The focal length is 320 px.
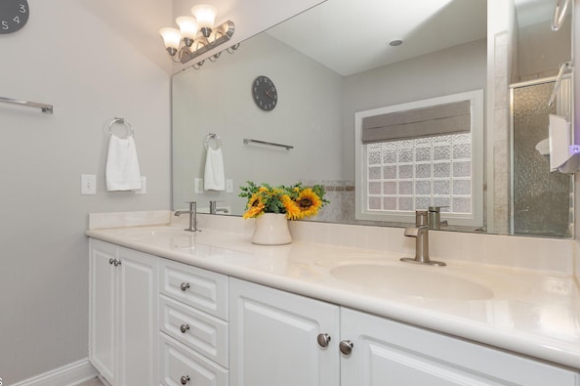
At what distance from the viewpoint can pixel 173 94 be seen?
7.03 ft

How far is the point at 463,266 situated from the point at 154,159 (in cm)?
181

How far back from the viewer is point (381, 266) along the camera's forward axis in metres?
1.06

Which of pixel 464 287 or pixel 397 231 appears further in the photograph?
pixel 397 231

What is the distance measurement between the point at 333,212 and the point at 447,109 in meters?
0.58

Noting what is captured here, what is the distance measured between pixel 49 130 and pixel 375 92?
161 centimetres

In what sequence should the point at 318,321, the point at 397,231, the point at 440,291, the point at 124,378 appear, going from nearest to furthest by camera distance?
the point at 318,321
the point at 440,291
the point at 397,231
the point at 124,378

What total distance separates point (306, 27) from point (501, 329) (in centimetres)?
143

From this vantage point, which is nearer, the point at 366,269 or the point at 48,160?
the point at 366,269

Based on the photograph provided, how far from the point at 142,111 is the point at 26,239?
933 mm

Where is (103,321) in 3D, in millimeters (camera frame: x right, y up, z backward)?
(-958, -654, -1627)

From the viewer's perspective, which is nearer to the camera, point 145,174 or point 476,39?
point 476,39

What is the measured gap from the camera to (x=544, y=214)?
94 centimetres

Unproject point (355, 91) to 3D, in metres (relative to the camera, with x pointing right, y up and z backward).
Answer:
(0.27, 0.42, -1.34)

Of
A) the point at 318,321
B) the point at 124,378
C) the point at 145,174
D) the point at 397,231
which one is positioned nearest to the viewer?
the point at 318,321

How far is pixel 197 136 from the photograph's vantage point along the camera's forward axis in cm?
204

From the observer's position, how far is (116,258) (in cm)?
151

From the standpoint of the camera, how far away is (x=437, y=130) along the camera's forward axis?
3.72 feet

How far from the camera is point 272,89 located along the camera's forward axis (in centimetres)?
170

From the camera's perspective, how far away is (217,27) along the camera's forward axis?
6.08 ft

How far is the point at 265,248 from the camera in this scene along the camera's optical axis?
129 centimetres

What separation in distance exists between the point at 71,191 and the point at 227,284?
124 centimetres

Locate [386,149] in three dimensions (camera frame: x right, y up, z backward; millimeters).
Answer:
(372, 171, -1258)
